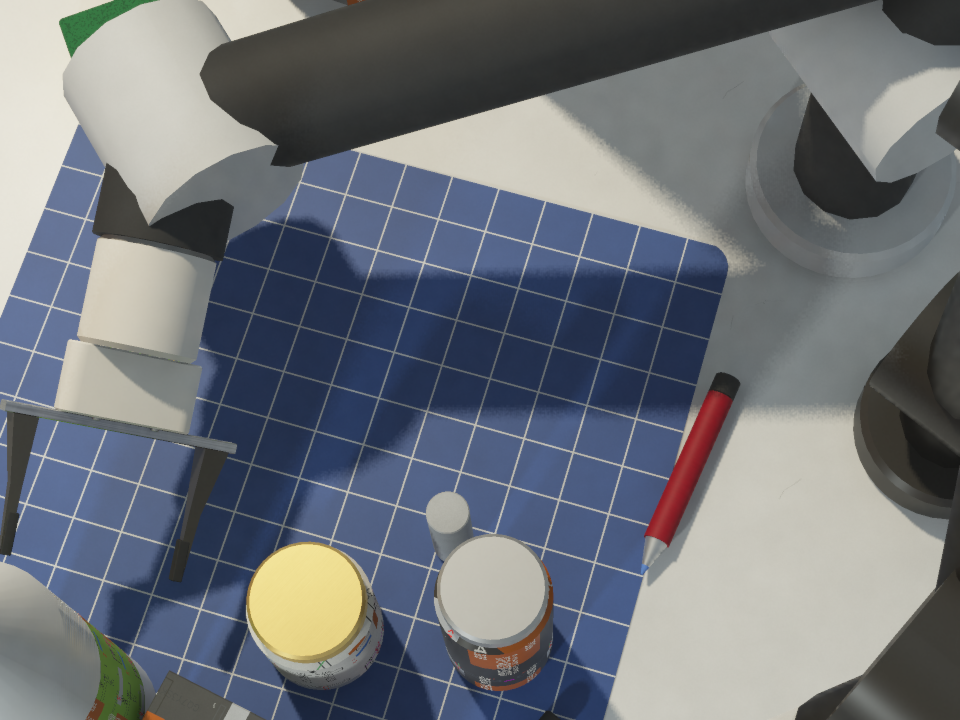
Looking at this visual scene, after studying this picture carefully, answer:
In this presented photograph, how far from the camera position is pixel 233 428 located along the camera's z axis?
1190 millimetres

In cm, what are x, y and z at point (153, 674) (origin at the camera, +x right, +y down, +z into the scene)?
(-19.7, 19.0, 114.2)

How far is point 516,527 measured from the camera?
116.4 cm

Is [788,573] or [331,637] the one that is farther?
[788,573]

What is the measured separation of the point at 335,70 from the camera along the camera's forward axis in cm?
102.0

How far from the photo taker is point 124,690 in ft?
3.421

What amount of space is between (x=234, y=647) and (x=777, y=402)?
368 mm

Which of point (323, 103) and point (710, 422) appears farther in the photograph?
point (710, 422)

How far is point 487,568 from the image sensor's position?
3.296ft

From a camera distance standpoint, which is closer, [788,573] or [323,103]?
[323,103]

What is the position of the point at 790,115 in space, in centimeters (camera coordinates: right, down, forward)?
(19.8, -15.6, 120.9)

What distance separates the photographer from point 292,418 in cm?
119.1

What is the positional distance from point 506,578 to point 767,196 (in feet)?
1.096

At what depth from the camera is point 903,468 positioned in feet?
3.715

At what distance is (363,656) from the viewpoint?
1097 mm

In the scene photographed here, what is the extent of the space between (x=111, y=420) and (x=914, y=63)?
0.480 m

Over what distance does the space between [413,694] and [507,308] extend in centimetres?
25.2
